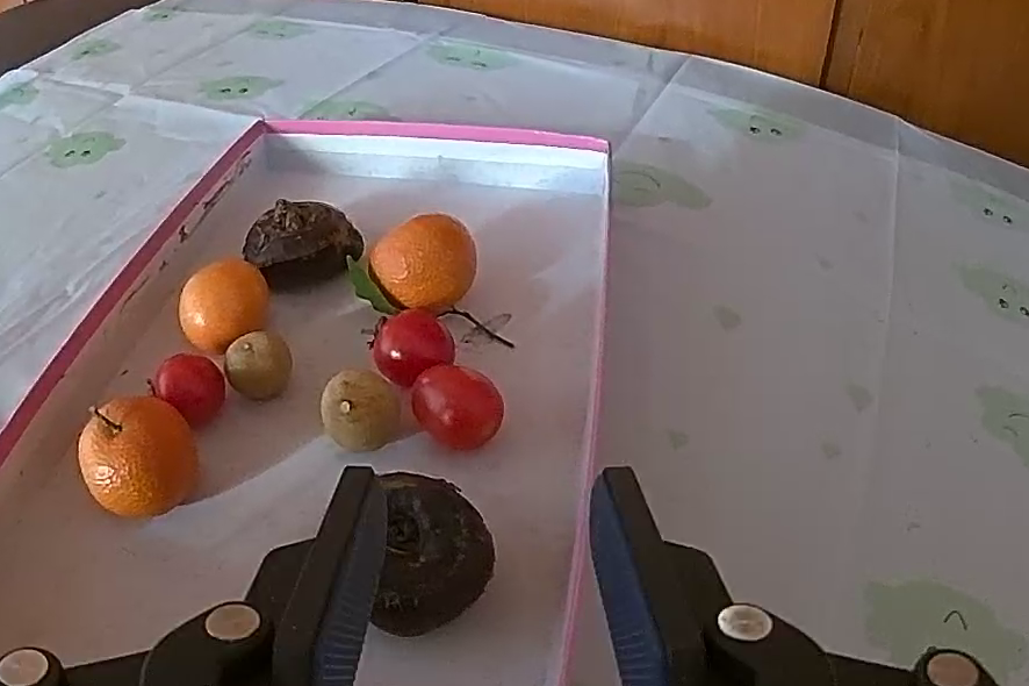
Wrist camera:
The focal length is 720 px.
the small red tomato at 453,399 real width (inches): 1.2
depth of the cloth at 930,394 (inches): 10.3
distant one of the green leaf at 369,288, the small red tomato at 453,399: green leaf
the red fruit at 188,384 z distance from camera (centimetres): 23.1
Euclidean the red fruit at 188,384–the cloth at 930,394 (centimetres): 29.4
